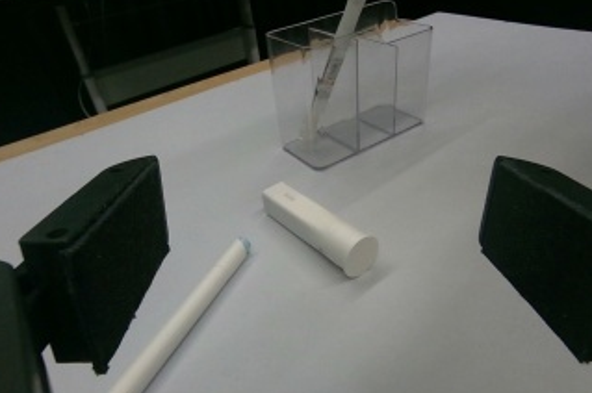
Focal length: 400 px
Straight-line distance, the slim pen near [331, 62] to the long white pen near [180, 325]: 0.20 m.
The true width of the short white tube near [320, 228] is 0.02 m.
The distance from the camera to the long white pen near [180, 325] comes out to 0.21 m.
